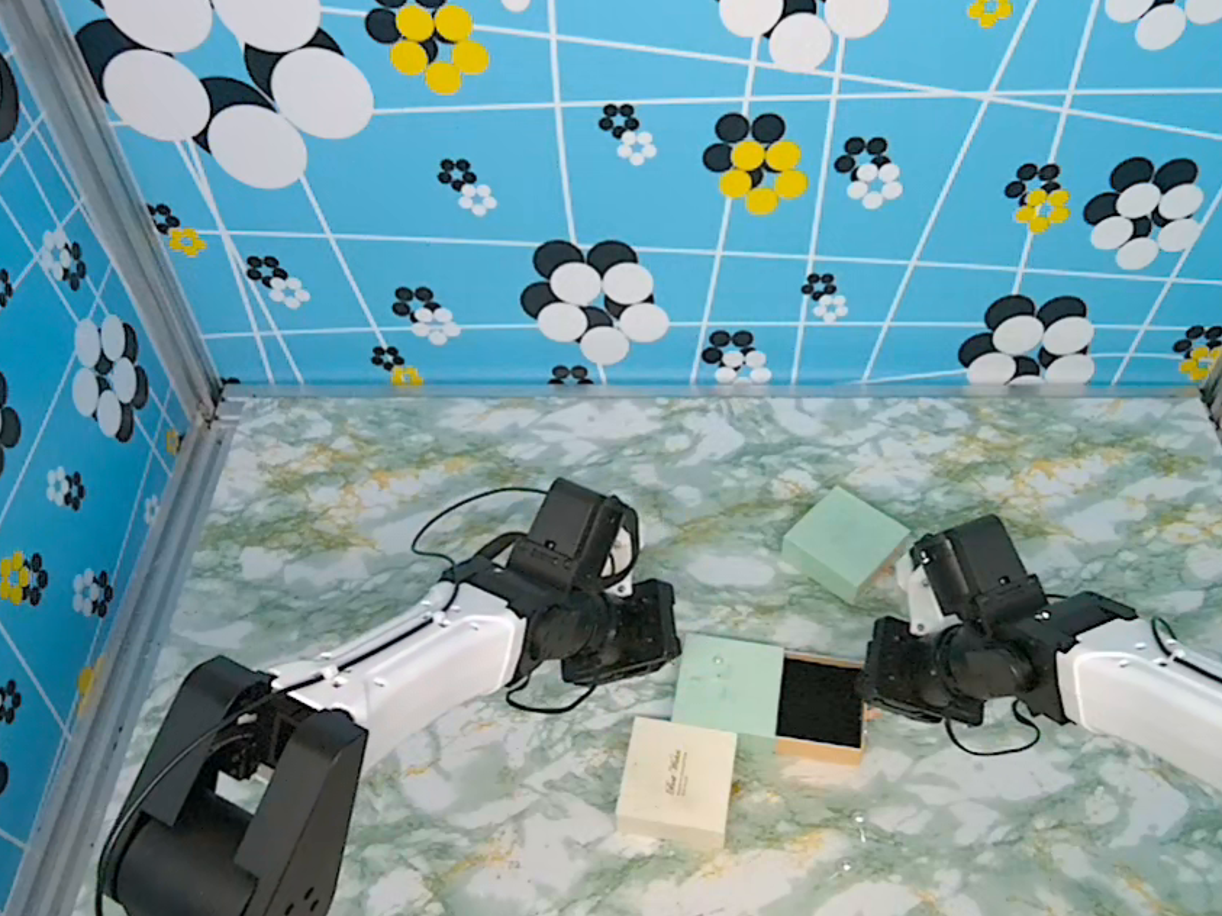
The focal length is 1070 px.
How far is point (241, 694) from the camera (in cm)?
50.0
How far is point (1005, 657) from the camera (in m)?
0.68
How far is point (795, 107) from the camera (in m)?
1.00
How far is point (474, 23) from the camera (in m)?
0.94
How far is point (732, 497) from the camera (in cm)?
113.8
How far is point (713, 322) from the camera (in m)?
1.20
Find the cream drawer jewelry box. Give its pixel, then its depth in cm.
(674, 780), 89.4 cm
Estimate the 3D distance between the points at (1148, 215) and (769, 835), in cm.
73.0
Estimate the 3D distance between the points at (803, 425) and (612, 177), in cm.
34.5
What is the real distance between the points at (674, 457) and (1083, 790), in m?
0.52
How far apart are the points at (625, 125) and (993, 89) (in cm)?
34.4
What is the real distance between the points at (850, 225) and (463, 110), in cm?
40.2
